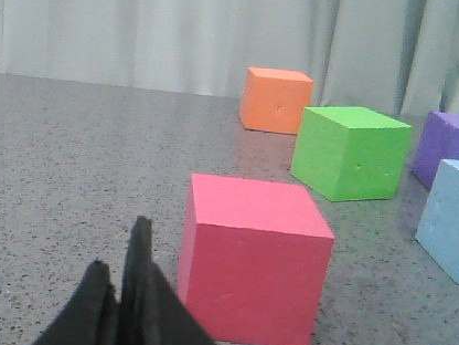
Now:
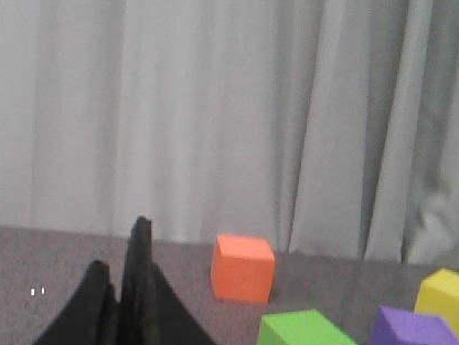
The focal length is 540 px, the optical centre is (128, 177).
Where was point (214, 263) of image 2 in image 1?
[245, 93]
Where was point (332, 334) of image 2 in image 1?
[383, 120]
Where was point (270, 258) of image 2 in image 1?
[308, 80]
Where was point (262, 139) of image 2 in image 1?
out of view
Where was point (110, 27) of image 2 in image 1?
out of view
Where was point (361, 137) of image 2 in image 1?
out of view
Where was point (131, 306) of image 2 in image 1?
on the gripper
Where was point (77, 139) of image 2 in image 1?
out of view
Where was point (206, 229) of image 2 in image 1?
[234, 80]
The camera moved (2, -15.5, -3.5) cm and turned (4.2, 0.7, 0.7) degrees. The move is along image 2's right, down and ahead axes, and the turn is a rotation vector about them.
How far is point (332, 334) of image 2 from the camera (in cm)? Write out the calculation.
In image 1: (383, 120)
Lens distortion: small
Without the rotation = (383, 120) rotated by (-4.2, -0.7, -0.7) degrees = (373, 157)
Parallax in y = 157 - 334 = -177 px
Pixels from centre = 157 - 177 = -20 px
Depth = (focal length * move down - pixels from centre * move ahead) / parallax = (540 * (-15.5) - (-20) * (-3.5)) / (-177) = (-8370 - 70) / (-177) = -8440 / (-177) = 47.7 cm
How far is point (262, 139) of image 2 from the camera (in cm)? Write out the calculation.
In image 1: out of view, so can't triangulate
Estimated depth ≈ 75.3 cm
